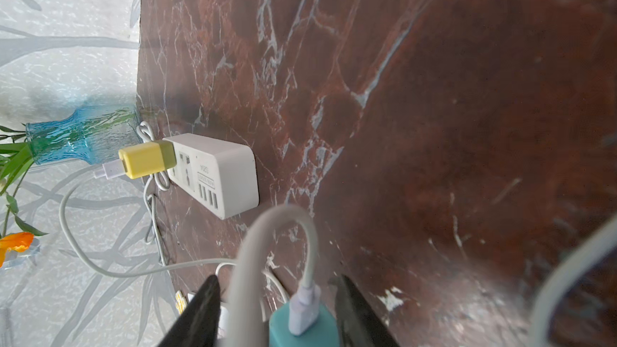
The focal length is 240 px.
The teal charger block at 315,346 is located 2.6 centimeters from the end effector's fingertips.
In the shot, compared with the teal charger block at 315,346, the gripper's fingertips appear higher.
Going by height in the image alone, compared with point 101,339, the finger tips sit higher.
